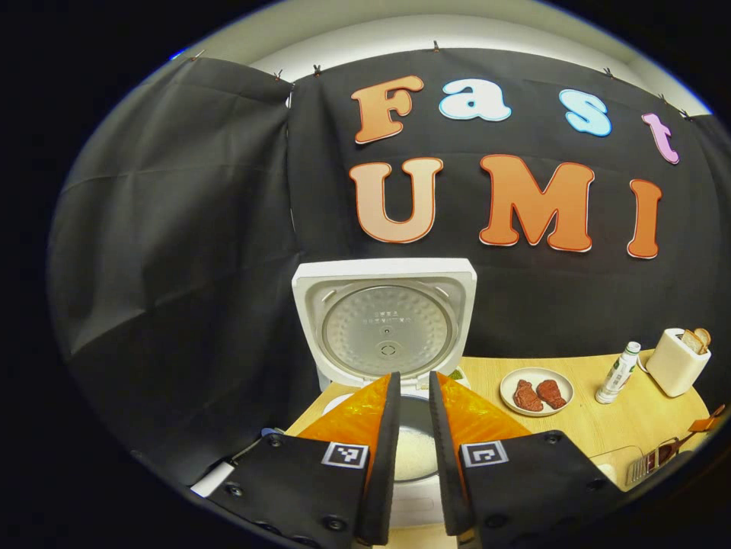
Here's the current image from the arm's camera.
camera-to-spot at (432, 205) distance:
27.7 inches
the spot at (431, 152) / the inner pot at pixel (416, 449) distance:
34.3 inches
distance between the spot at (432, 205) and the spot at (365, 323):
20.8 inches
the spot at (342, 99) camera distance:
29.4 inches
